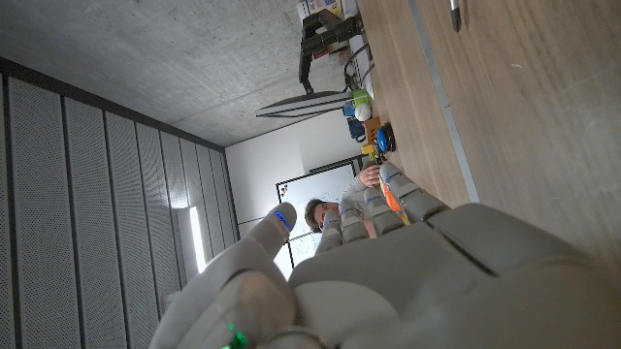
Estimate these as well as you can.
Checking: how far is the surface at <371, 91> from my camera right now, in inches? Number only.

32.5

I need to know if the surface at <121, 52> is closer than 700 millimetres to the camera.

No.

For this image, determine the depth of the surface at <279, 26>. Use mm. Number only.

1237

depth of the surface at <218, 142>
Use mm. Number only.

2515

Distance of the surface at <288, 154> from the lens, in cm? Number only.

251.2

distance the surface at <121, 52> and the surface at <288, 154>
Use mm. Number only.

1590

